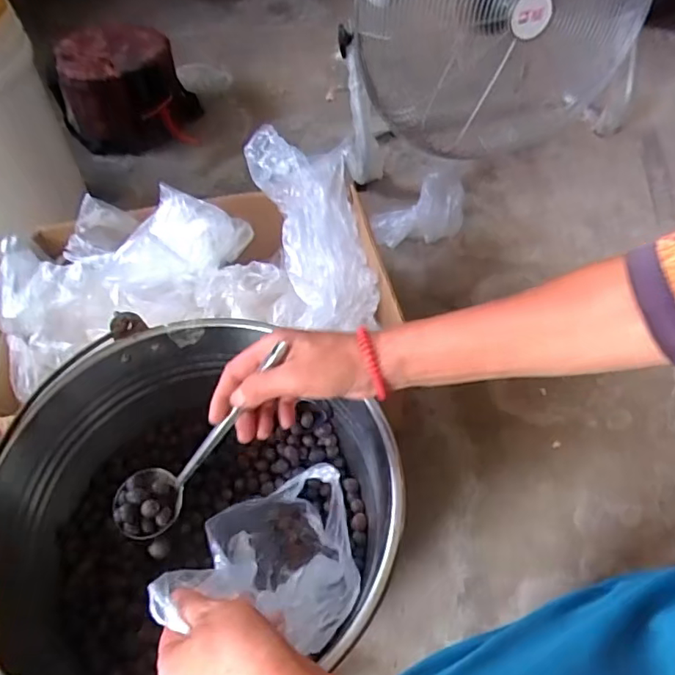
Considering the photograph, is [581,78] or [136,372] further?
[581,78]

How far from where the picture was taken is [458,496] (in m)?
0.72

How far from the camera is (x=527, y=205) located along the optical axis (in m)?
1.10

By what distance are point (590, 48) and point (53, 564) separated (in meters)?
1.25

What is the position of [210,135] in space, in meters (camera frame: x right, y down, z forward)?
(-0.304, -0.485, 1.316)

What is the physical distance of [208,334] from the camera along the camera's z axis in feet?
1.75

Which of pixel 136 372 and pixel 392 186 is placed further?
pixel 392 186

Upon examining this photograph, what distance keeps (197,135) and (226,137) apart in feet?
0.22

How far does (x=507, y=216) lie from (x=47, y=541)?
937 mm

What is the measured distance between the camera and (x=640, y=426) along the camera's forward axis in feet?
2.56

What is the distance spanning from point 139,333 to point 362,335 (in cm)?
24.3

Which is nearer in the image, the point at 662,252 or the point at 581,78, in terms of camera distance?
the point at 662,252

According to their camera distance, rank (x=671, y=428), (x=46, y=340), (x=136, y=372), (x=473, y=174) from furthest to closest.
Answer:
(x=473, y=174) > (x=671, y=428) > (x=46, y=340) > (x=136, y=372)

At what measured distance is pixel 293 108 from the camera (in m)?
1.43

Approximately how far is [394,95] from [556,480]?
1.00 m

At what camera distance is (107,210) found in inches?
30.35

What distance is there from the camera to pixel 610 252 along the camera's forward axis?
103.6cm

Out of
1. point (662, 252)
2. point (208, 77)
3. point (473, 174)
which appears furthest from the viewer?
point (208, 77)

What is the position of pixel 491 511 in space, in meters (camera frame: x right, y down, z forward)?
(0.203, 0.229, 0.722)

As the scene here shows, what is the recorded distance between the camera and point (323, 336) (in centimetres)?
39.1

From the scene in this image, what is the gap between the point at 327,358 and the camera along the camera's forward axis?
371 mm

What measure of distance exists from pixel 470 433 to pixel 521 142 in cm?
75.2

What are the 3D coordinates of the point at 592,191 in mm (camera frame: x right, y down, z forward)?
(520, -299, 1118)
